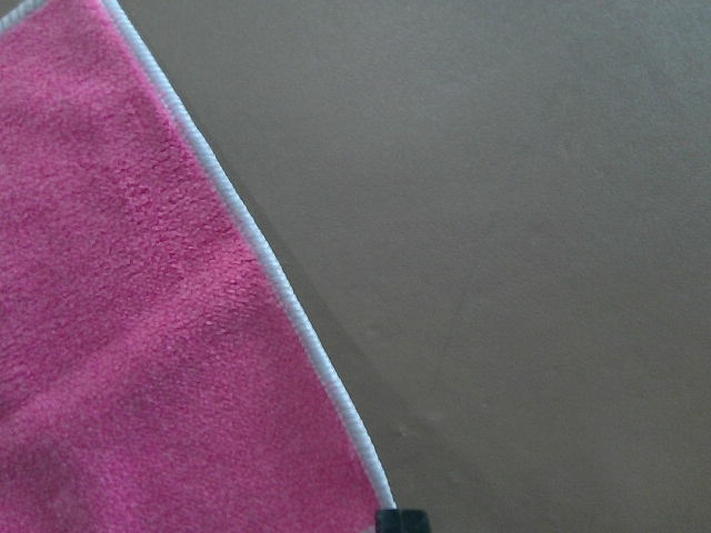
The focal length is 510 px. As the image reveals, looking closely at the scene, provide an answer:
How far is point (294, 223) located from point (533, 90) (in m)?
0.10

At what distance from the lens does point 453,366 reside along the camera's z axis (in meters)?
0.18

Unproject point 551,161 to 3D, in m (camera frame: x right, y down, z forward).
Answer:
(0.067, -0.035, 0.176)

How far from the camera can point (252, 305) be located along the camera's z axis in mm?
185

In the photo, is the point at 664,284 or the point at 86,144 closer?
the point at 664,284

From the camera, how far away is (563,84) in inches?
6.93

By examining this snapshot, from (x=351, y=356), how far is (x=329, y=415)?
0.072 feet

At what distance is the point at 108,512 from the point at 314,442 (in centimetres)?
8.3

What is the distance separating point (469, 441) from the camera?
176 millimetres

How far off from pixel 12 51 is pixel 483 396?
22.5 centimetres

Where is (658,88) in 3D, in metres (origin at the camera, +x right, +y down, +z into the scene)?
(0.101, -0.059, 0.172)

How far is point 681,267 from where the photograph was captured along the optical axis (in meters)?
0.17

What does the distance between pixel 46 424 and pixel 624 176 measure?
22.7cm

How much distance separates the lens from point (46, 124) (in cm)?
19.9

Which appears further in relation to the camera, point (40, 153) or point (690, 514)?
point (40, 153)

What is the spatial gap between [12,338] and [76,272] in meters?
0.04

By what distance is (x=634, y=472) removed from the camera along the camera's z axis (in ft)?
0.55

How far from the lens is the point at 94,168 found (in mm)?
195

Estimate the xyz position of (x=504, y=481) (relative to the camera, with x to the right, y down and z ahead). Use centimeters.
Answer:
(5.0, 7.4, 17.4)

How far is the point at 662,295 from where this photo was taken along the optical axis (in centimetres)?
16.9
